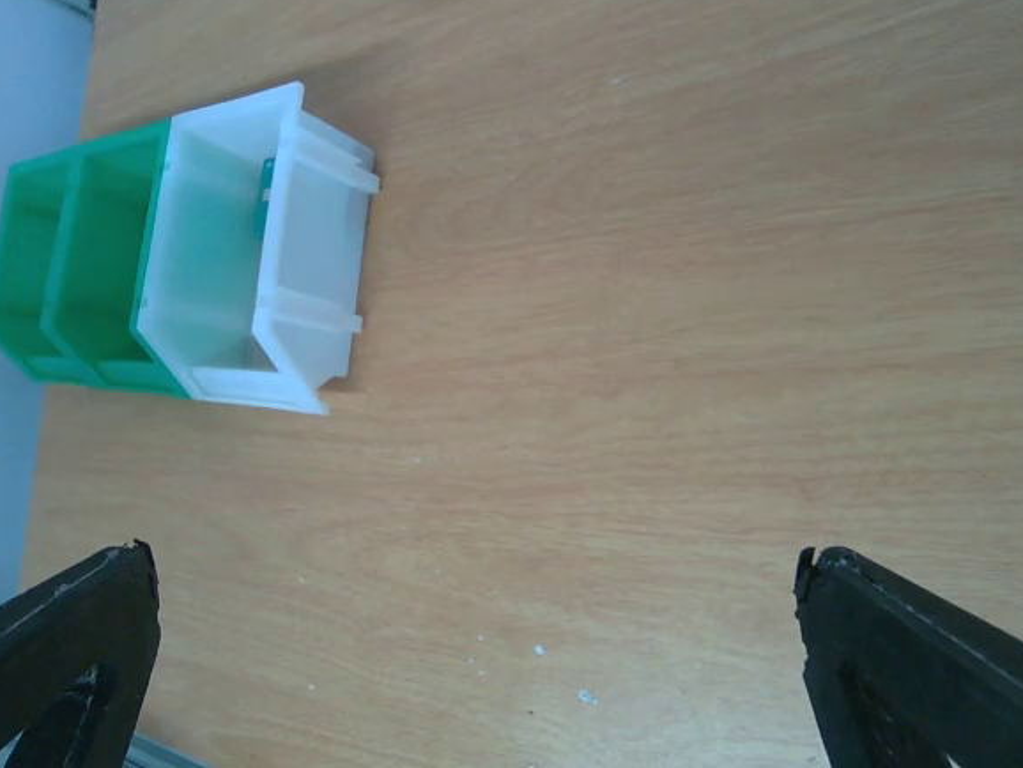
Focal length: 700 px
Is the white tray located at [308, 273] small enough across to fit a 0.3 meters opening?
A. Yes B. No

A

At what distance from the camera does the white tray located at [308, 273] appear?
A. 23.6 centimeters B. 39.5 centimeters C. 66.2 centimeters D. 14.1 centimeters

B

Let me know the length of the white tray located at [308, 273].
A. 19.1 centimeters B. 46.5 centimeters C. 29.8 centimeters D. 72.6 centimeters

A

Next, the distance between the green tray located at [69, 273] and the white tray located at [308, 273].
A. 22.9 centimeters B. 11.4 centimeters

A

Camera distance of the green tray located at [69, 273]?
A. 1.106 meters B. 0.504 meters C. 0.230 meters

B

